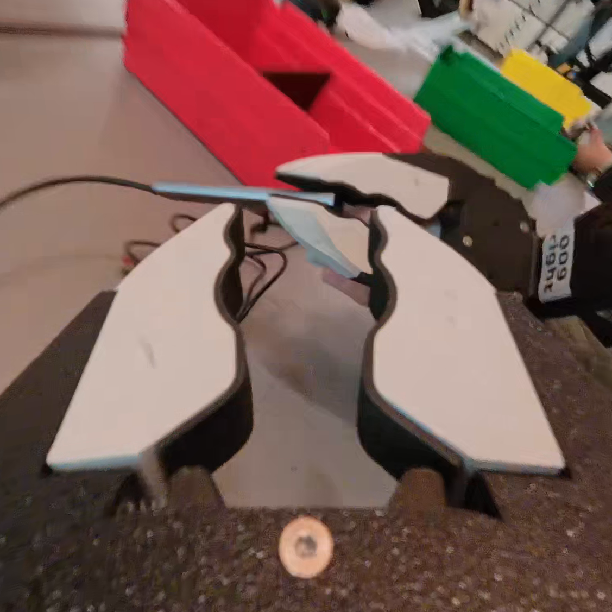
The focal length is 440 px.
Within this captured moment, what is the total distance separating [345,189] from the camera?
207mm

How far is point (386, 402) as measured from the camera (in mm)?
73

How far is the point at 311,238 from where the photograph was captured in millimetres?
204

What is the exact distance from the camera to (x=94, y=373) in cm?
7.7

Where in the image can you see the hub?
(239,191)

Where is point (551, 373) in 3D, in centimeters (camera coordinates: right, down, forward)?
(4.2, 1.1, 7.6)

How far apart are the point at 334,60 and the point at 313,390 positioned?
16.01 inches

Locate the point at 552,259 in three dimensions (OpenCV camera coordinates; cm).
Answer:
(12.9, -2.6, 22.7)

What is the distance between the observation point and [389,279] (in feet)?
0.314

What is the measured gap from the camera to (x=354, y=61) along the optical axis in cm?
48.3

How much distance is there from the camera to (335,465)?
28.2cm

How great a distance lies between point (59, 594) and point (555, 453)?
0.209ft

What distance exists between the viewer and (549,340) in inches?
3.24
